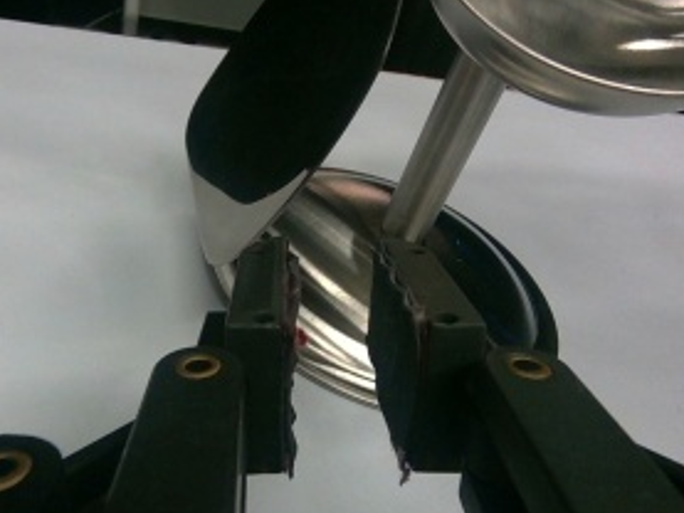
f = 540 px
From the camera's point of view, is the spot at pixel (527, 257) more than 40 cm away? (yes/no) no
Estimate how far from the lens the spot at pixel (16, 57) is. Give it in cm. 27 cm
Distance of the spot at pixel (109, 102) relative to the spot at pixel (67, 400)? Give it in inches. 7 in
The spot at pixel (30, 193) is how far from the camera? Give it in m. 0.19 m
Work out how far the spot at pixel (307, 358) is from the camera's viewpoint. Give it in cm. 17 cm
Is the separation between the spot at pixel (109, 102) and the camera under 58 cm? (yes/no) yes
